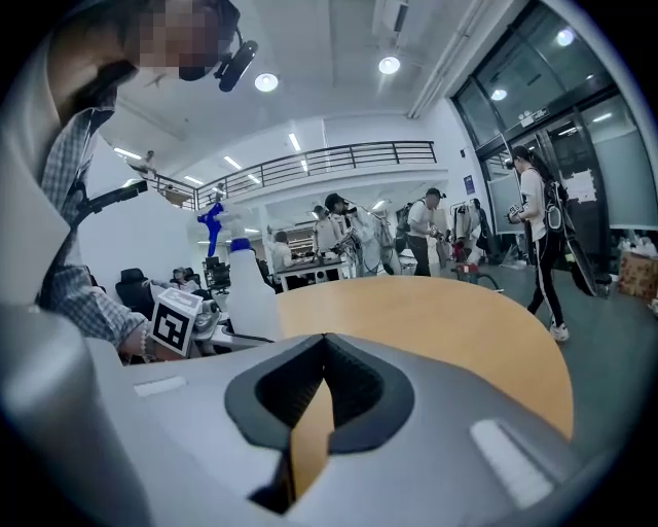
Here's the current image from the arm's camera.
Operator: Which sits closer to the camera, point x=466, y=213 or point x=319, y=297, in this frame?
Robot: point x=319, y=297
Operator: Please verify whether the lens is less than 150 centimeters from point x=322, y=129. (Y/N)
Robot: N
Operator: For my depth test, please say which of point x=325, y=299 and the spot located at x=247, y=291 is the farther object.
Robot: point x=325, y=299
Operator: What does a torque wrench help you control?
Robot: How tightly a bolt is turned
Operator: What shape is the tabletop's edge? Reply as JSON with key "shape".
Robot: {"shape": "curved"}
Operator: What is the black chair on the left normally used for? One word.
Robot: Sitting
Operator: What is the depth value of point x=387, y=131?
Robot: 324 centimeters
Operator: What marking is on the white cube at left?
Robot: A black-and-white square marker
